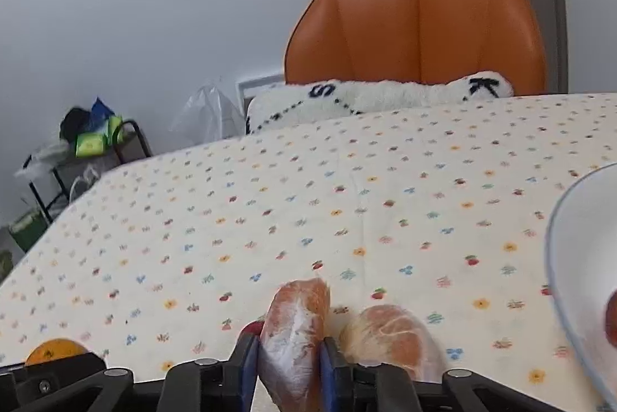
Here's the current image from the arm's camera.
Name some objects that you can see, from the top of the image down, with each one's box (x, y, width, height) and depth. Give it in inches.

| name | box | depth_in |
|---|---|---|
| white fluffy cushion | [247, 72, 266, 60] | 27.7 |
| clear plastic bag | [169, 84, 77, 62] | 57.8 |
| clear plastic bag | [14, 139, 59, 47] | 66.0 |
| orange fruit | [25, 338, 63, 27] | 6.8 |

